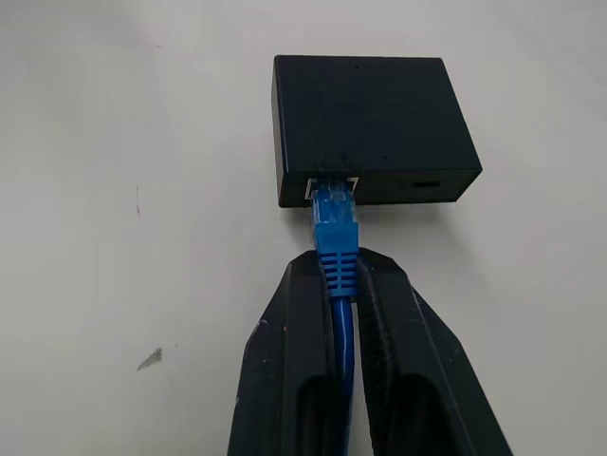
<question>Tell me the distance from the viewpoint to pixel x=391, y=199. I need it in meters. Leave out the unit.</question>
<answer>0.107</answer>
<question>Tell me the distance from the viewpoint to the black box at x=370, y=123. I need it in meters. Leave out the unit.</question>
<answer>0.100</answer>
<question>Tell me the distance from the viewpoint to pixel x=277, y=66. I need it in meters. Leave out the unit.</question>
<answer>0.106</answer>
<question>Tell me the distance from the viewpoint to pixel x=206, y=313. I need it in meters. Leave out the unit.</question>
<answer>0.109</answer>
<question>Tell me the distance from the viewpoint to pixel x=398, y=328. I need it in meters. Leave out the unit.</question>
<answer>0.065</answer>
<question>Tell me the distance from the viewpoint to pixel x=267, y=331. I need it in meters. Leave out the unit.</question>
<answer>0.068</answer>
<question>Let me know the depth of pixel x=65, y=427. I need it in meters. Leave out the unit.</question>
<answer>0.092</answer>
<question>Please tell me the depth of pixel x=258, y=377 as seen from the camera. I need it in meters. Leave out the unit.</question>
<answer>0.061</answer>
